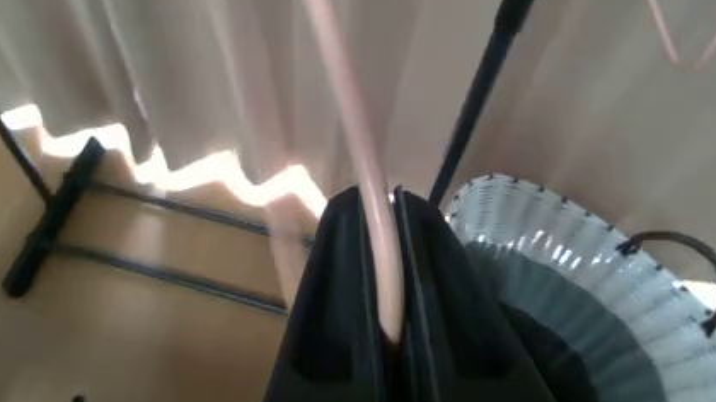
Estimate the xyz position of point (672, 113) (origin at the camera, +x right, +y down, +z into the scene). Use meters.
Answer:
(0.479, -0.132, 0.862)

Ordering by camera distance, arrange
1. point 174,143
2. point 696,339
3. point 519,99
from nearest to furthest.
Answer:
point 696,339
point 519,99
point 174,143

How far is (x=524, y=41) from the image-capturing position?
80.8 centimetres

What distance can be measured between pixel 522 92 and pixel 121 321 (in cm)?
86.5

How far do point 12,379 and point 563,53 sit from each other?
1.115m

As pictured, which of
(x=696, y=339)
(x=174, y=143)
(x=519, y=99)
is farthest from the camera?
(x=174, y=143)

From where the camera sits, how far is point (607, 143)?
0.941 m

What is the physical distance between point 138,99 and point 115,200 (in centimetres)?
29.5

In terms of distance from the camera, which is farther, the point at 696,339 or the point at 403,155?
the point at 403,155

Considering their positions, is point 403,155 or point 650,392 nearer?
point 650,392

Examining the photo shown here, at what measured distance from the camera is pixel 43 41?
100.3 cm

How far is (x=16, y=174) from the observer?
122.8 centimetres

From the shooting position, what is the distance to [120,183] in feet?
4.058

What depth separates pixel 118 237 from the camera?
1178 millimetres

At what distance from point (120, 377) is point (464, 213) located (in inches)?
28.83

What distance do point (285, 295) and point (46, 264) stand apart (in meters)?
0.503

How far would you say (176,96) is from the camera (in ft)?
3.416

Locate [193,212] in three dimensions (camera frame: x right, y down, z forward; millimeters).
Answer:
(-362, 26, 1220)

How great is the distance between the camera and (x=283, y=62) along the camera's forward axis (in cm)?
91.7

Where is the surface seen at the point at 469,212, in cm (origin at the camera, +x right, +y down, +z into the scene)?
(16.1, 1.7, 80.1)

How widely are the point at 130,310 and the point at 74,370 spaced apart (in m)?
0.151

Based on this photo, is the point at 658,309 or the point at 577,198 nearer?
the point at 658,309

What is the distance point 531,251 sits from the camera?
87.2cm
